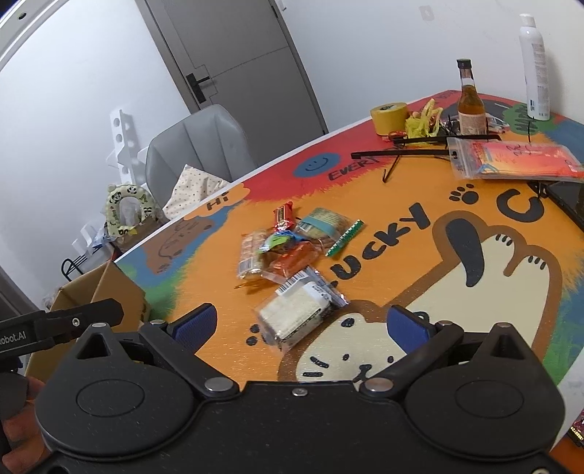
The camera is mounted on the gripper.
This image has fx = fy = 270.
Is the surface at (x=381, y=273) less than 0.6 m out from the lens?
Yep

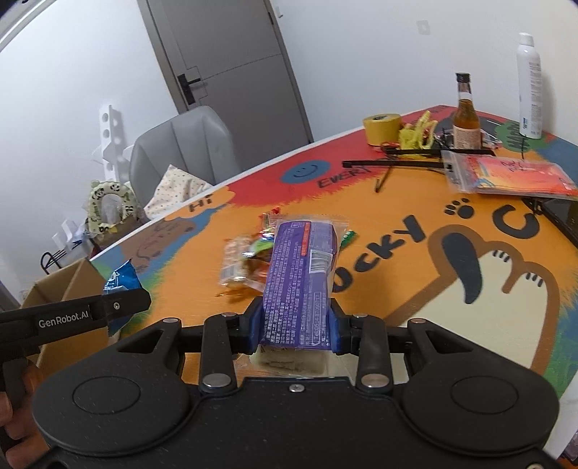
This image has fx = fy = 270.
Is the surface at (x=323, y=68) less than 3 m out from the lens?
Yep

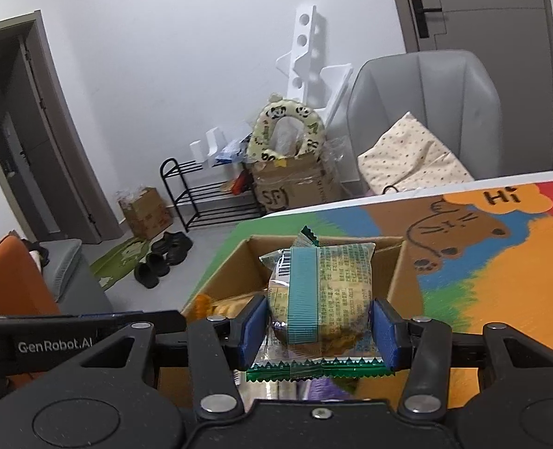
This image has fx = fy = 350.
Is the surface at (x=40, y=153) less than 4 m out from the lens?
Yep

